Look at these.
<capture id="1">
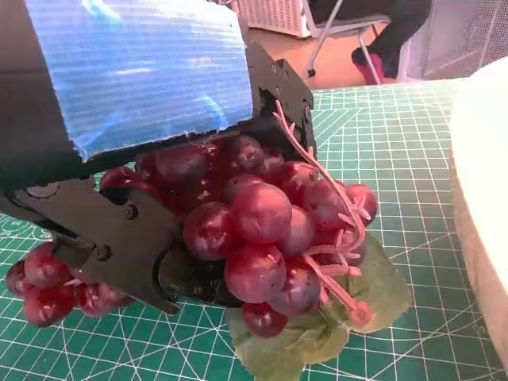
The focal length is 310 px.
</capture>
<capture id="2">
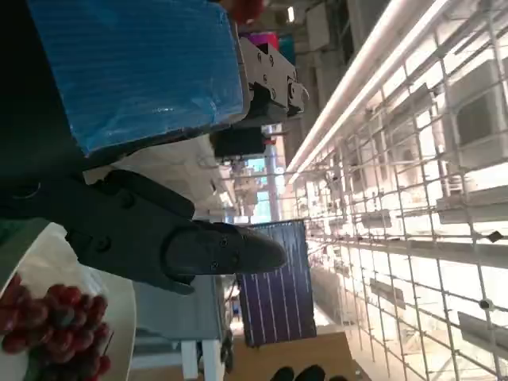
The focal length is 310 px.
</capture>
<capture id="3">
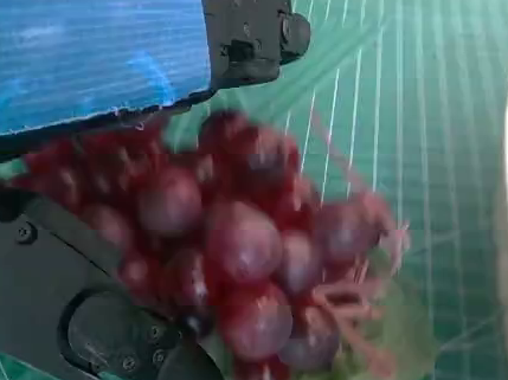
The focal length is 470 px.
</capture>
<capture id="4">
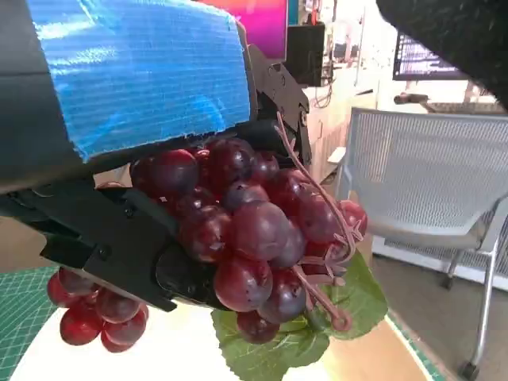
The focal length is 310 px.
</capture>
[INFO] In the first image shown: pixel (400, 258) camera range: 0.139 m
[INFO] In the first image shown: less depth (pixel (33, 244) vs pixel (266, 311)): pixel (266, 311)
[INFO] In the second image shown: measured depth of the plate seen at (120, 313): 0.410 m
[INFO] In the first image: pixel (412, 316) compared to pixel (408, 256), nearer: pixel (412, 316)
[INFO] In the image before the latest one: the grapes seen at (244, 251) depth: 0.106 m
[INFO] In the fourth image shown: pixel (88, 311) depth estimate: 0.107 m
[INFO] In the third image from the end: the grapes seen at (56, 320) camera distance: 0.264 m
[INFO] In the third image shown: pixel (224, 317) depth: 0.108 m
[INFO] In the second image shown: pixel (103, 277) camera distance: 0.397 m
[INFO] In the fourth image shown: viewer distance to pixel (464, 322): 1.454 m
